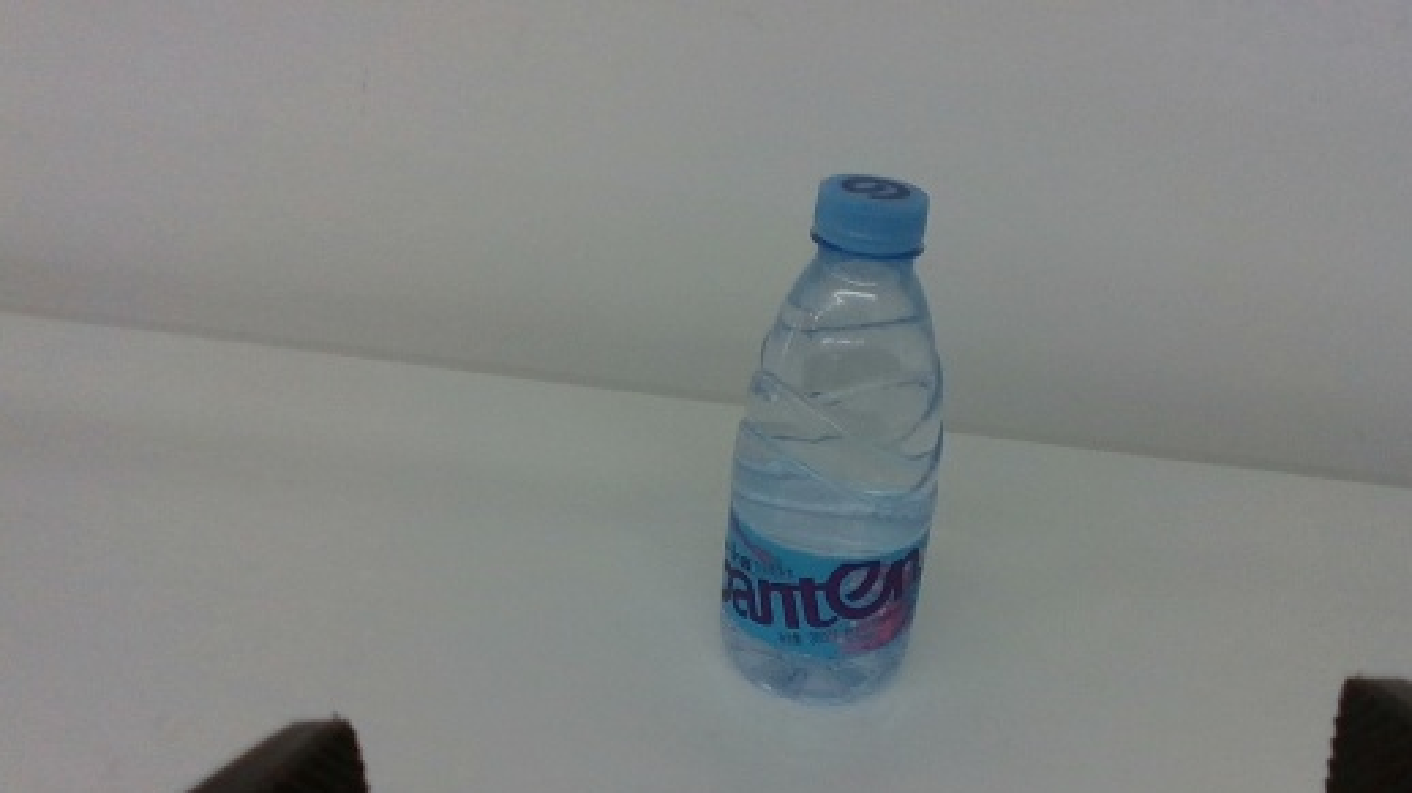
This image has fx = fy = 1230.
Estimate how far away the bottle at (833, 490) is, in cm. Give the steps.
Actual size ≈ 16.0 cm
Opposite edges: (811, 702), (866, 176)
Size in pixels = √((866 − 811)² + (702 − 176)²) = 529 px
Distance from the camera = focal length × actual size / size in pixels = 1230 × 16.0 / 529 = 37.2 cm
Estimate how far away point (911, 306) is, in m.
0.340
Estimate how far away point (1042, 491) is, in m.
0.571
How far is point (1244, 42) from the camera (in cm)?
56.8
